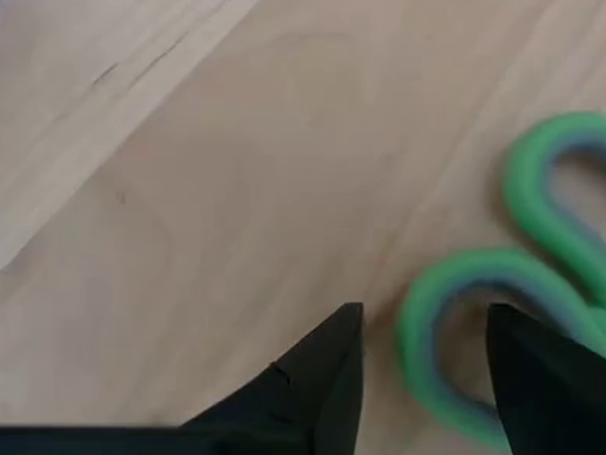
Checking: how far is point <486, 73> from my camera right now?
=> 11.0 centimeters.
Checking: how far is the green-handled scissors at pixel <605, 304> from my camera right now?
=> 10.1 centimeters.
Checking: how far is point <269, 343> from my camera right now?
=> 11.3 centimeters.
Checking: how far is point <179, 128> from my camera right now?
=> 11.8 centimeters.
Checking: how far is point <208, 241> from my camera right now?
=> 11.6 centimeters.
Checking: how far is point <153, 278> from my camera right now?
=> 11.7 centimeters.
